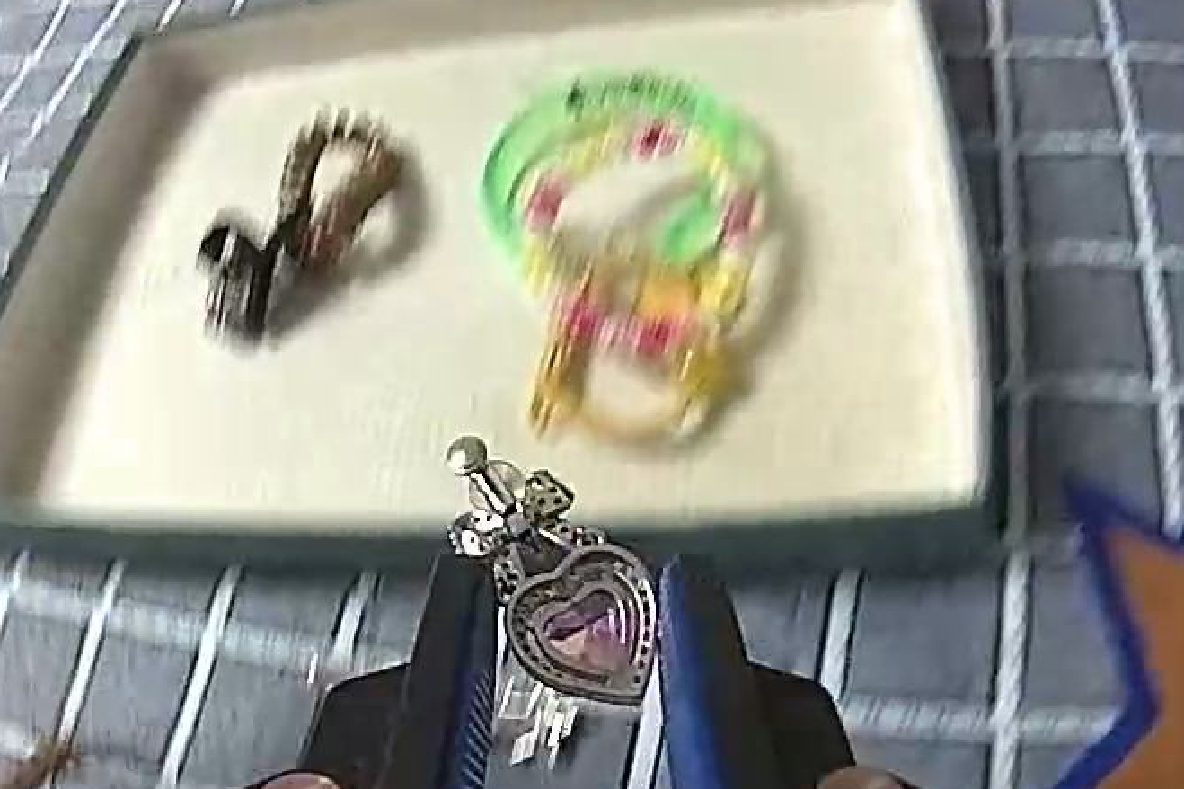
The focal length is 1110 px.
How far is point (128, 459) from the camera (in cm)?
31.4
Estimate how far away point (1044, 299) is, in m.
0.272
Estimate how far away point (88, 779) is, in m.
0.254
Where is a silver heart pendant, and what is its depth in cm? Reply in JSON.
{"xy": [583, 624], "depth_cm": 13.0}
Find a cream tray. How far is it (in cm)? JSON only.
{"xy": [94, 421], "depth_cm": 32.7}
